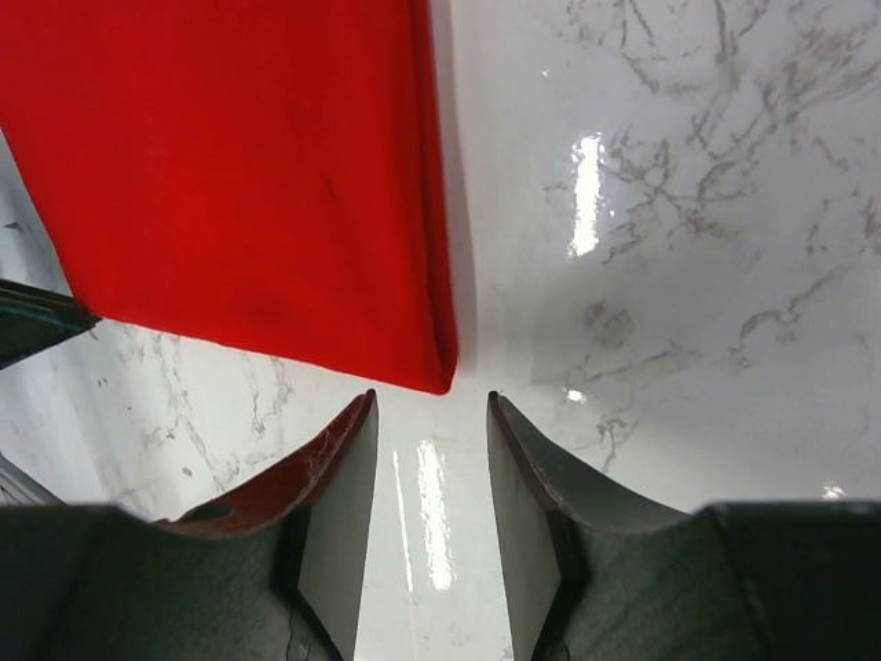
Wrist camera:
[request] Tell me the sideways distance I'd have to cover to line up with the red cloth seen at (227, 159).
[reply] Left: 68 millimetres.
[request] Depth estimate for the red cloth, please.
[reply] 178 millimetres.
